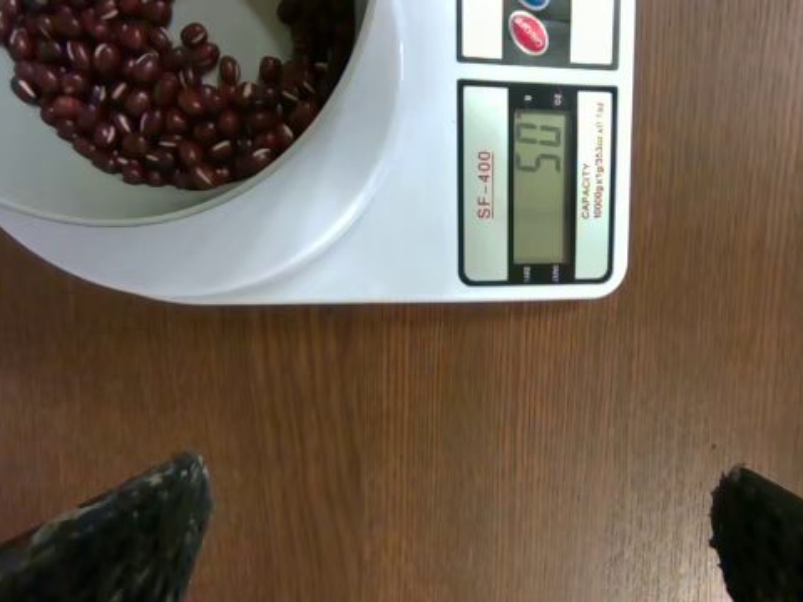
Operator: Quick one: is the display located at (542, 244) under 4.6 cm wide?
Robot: yes
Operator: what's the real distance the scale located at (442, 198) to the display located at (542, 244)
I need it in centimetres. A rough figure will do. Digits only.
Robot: 4
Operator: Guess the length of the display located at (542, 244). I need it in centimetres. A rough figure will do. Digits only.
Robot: 5
